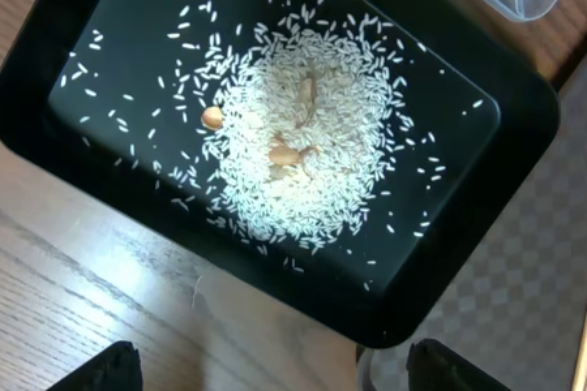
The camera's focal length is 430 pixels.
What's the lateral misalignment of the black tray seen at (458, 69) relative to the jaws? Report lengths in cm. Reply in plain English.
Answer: Something like 11.9cm right.
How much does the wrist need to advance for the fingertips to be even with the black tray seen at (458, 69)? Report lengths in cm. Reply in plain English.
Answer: 20.9cm forward.
